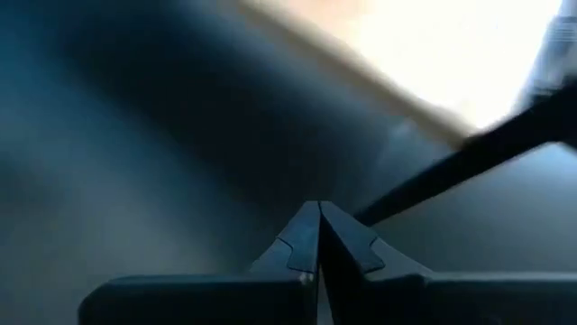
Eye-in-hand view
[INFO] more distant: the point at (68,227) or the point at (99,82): point at (99,82)
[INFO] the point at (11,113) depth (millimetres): 207
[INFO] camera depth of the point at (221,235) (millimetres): 200
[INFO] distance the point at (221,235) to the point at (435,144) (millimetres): 196
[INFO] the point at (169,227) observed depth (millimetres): 196
